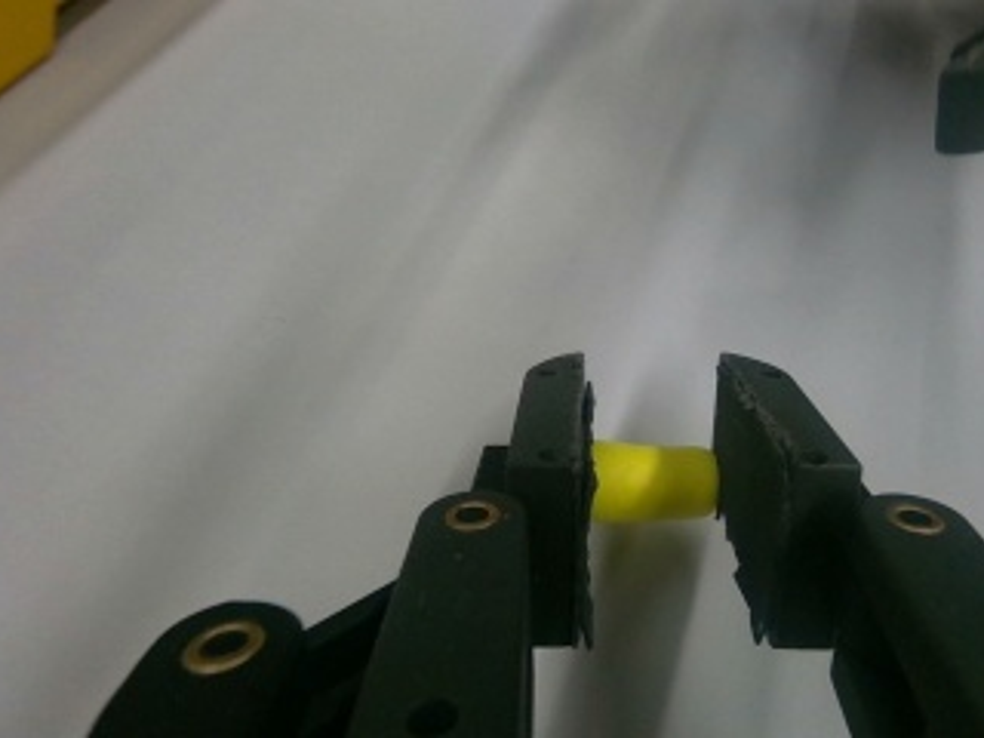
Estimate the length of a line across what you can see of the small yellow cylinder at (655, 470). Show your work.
Actual span ~ 1.0 cm
Opposite edges: (654, 520), (657, 443)
Span in the image = sqrt((657 - 654)**2 + (520 - 443)**2) = 77 px
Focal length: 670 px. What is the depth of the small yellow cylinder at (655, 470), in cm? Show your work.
Distance = focal length * actual span / span in the image = 670 * 1.0 / 77 = 8.7 cm
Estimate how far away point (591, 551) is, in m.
0.113
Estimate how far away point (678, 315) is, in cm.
14.1
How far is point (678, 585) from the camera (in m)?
0.111
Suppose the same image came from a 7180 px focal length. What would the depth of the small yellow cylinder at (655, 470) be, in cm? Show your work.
Distance = focal length * actual span / span in the image = 7180 * 1.0 / 77 = 93.2 cm
